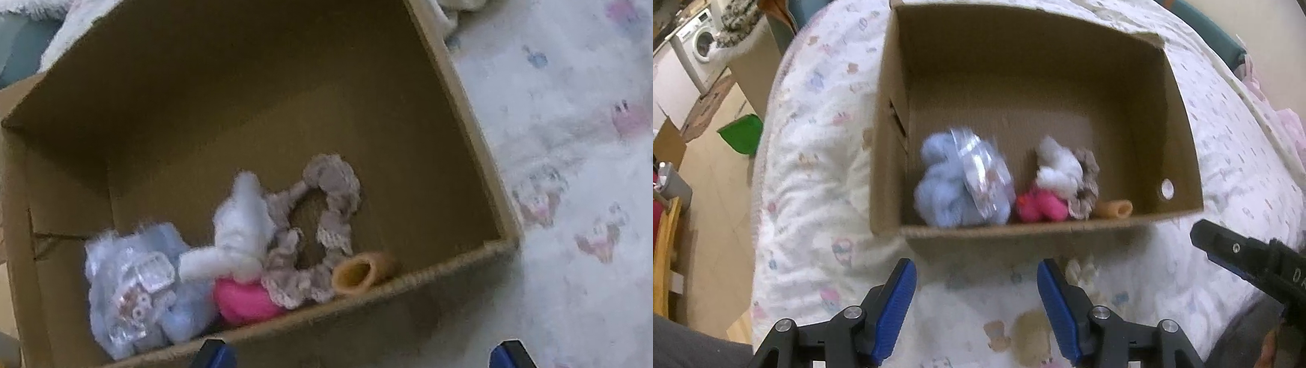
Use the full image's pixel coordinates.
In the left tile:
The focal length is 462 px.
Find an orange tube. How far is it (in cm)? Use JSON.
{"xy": [361, 274], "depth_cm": 21.0}
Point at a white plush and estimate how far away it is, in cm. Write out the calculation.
Pixel: (240, 227)
Opposite edges: (213, 224), (264, 260)
Span in pixels = √((264 − 213)² + (260 − 224)²) = 62 px
Actual span ≈ 3.3 cm
Distance from the camera = focal length × actual span ÷ span in pixels = 462 × 3.3 ÷ 62 = 24.6 cm
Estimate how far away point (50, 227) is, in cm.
27.1
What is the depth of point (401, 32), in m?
0.253
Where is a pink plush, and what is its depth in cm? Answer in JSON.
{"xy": [241, 300], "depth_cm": 23.6}
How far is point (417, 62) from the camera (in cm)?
25.0
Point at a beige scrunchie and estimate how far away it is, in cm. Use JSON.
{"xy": [325, 198], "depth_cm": 26.4}
